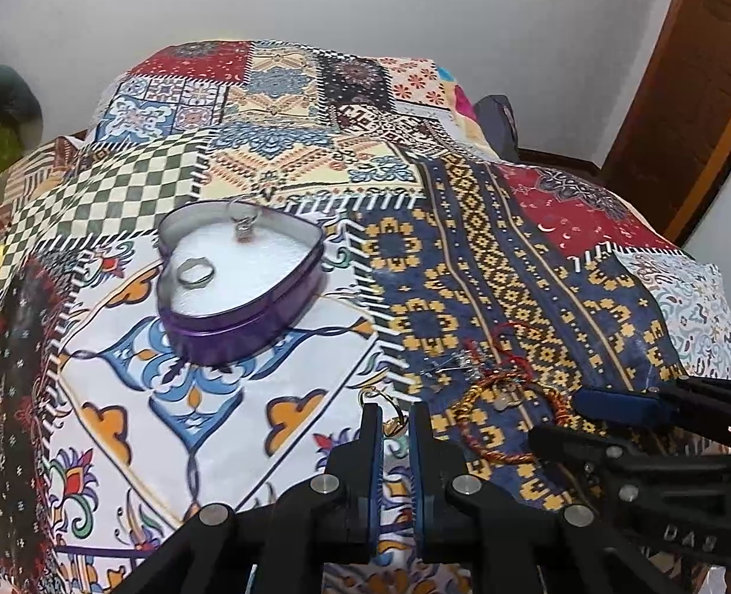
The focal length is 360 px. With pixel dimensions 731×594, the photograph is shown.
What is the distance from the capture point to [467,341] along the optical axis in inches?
8.02

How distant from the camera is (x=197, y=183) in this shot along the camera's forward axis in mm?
253

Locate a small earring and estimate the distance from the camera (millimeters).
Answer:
[244,225], 209 millimeters

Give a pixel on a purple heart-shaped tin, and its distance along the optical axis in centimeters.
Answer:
[238,321], 15.8 centimeters

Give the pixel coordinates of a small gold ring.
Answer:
(386, 412)

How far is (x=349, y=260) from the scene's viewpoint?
241 mm

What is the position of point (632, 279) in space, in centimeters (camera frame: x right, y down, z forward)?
(17.9, -1.5, 19.6)

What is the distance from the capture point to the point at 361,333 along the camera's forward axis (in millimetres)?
194

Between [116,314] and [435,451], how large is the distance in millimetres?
190

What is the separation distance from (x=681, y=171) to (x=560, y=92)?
75.3 cm

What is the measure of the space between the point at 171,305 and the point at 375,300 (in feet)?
0.384

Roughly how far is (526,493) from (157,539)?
0.534ft

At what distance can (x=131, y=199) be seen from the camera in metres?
0.236

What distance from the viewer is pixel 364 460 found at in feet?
0.279

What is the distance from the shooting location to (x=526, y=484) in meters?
0.141

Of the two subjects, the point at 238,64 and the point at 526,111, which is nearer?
the point at 238,64

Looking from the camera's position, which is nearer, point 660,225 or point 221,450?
point 221,450

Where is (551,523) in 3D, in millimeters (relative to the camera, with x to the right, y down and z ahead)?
(40, 50, 60)

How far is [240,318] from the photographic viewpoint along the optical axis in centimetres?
15.7

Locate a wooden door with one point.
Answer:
(703, 80)

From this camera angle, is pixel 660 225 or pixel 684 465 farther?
pixel 660 225
